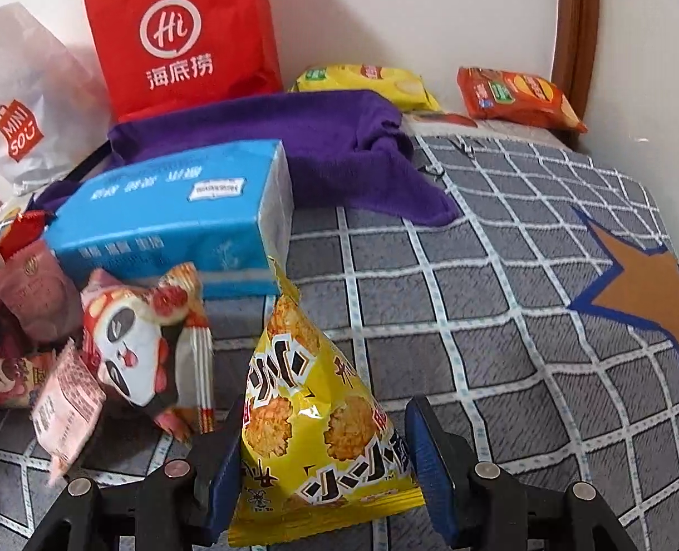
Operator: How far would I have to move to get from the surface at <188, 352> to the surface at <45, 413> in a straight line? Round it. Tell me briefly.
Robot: 8 cm
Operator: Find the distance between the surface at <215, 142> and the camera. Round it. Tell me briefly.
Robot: Somewhere near 34 cm.
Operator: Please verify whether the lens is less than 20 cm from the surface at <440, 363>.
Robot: Yep
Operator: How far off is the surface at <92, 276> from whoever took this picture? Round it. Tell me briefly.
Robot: Maybe 14 cm.
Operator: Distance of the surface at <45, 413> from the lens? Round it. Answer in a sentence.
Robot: The camera is 10 cm from the surface at <45, 413>.
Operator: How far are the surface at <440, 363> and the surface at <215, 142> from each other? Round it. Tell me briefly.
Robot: 33 cm
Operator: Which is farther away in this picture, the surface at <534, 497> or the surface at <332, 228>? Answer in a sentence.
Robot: The surface at <332, 228> is deeper.
